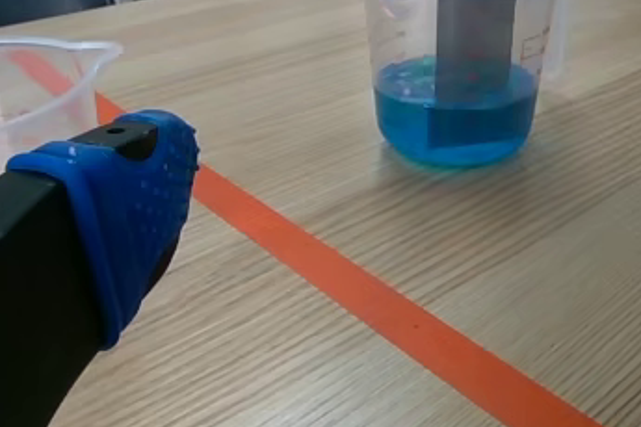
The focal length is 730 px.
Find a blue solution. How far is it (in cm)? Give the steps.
Pixel: (478, 129)
Opposite edges: (376, 107), (532, 120)
Apparent span = sqrt((532 - 376)**2 + (120 - 107)**2) = 157 px
Physical span ~ 7.4 cm
Depth = focal length * physical span / apparent span = 730 * 7.4 / 157 = 34.4 cm
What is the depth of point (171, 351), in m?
0.234
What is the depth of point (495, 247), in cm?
28.7
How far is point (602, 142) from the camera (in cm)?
37.3
